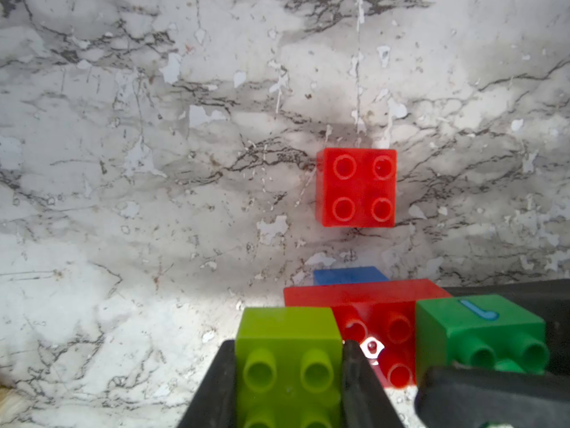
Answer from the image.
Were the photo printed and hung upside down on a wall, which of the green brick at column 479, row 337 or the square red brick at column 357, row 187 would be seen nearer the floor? The square red brick
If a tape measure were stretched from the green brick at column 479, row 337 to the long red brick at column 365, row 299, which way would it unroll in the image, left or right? Left
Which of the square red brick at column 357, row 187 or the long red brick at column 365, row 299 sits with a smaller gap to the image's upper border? The square red brick
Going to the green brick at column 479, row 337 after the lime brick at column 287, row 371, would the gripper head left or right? Right
